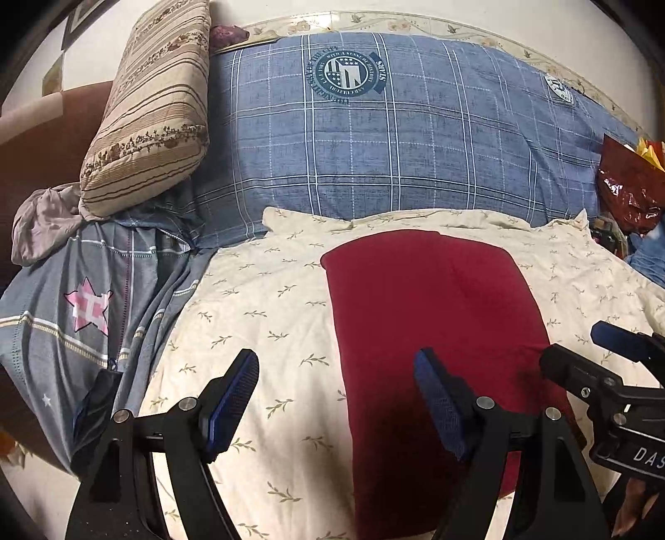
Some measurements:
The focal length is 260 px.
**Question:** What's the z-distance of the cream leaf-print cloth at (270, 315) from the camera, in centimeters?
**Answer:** around 29.8 cm

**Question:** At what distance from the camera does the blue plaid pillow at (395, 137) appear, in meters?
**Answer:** around 0.447 m

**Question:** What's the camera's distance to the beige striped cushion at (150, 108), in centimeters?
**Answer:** around 26.0 cm

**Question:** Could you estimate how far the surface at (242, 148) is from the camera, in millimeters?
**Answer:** around 452 mm

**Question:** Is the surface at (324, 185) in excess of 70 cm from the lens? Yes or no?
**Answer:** no

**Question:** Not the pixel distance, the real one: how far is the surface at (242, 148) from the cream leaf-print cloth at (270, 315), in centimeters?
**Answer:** around 36.8 cm

